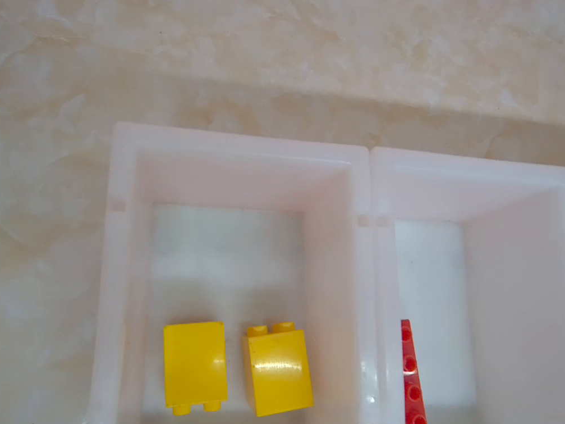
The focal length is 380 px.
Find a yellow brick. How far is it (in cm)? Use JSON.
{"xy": [193, 342], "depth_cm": 19.8}
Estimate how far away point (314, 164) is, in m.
0.18
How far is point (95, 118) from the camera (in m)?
0.24
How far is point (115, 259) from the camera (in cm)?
15.6
